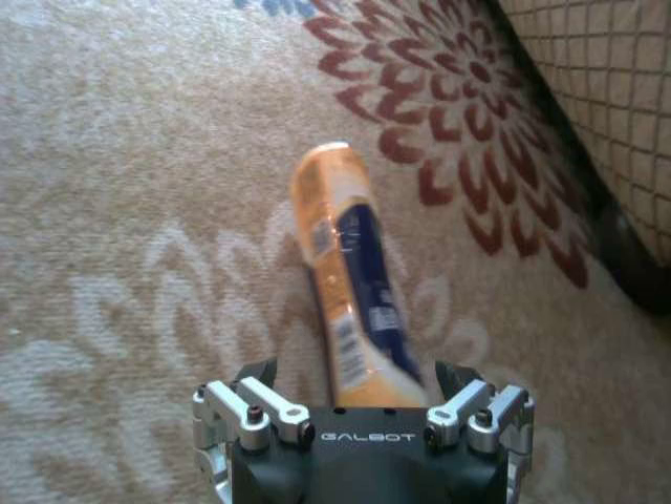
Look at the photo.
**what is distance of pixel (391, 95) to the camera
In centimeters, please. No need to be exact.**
Around 42 cm

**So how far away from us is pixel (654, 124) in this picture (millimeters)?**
Around 332 mm

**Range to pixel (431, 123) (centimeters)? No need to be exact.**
Around 42 cm

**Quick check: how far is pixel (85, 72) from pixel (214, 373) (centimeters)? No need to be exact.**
Around 23 cm

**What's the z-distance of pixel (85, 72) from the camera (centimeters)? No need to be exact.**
Around 29 cm

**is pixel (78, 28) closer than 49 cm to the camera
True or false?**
True

